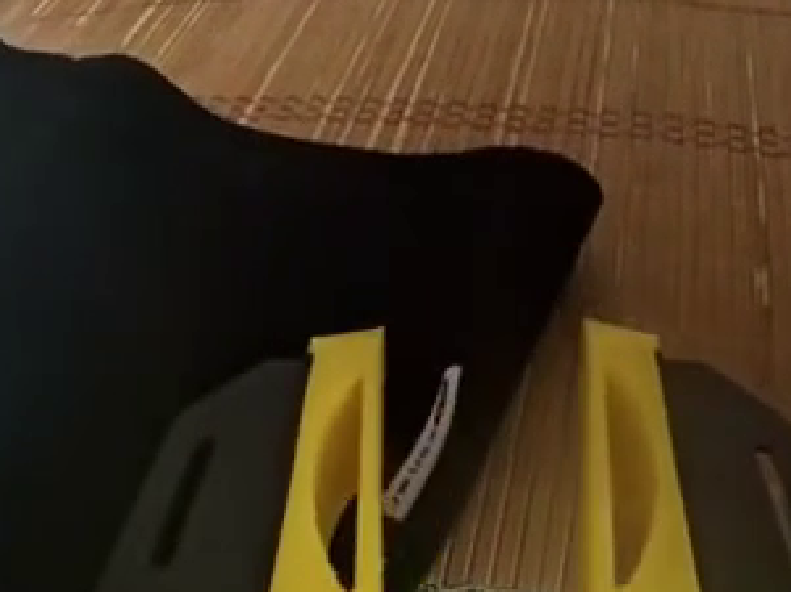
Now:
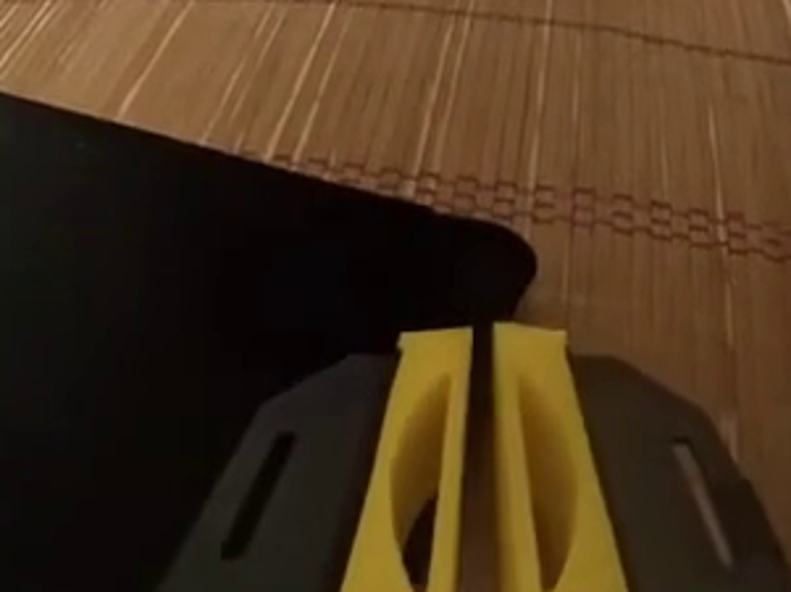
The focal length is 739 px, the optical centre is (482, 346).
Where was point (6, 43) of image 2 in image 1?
[165, 35]
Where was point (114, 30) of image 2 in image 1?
[256, 21]
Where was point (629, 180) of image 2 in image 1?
[679, 107]
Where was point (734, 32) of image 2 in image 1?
out of view
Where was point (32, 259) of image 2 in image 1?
[202, 173]
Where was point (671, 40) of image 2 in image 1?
[716, 5]
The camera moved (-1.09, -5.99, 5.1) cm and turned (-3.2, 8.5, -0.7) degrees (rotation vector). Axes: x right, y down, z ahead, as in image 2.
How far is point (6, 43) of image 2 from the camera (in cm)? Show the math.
Match in image 1: (165, 35)
Lens distortion: too large to triangulate
Depth by eye ≈ 29.2 cm
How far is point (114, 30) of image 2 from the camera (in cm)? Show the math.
Match in image 1: (256, 21)
Lens distortion: too large to triangulate
Depth by eye ≈ 29.3 cm
